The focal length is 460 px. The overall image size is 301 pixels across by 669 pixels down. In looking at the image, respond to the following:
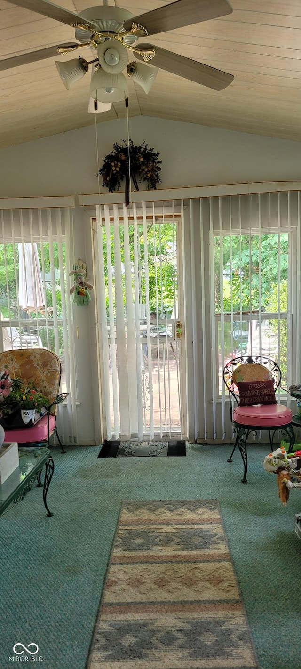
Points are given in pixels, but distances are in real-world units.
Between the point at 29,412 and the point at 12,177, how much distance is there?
7.05 feet

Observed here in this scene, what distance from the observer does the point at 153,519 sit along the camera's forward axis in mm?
2889

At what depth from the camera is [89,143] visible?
4070mm

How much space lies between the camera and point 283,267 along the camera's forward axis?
399 cm

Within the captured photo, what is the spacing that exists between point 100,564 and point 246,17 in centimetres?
274

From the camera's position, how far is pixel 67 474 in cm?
362

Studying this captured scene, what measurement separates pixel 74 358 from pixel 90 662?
103 inches

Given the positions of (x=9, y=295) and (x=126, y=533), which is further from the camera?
(x=9, y=295)

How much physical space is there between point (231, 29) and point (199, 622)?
2.70 m

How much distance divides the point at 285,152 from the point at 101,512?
10.5 ft

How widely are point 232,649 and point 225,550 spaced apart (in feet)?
2.31

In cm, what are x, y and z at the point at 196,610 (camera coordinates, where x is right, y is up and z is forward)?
(21, -124, 208)

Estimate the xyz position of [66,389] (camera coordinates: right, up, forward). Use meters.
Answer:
(-0.79, -0.51, 4.34)

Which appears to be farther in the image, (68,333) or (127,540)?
(68,333)

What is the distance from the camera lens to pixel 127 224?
404 centimetres

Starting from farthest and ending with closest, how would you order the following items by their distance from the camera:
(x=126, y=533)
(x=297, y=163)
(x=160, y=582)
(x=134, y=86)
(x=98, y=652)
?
(x=297, y=163) → (x=134, y=86) → (x=126, y=533) → (x=160, y=582) → (x=98, y=652)

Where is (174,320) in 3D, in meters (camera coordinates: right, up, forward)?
(0.22, 0.12, 4.17)

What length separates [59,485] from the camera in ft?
11.2

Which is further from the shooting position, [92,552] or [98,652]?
[92,552]

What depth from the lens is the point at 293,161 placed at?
3918 mm

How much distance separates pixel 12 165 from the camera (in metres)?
4.10

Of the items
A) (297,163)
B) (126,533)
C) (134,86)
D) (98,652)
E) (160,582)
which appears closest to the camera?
(98,652)

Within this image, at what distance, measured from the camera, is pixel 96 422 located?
4.27 metres
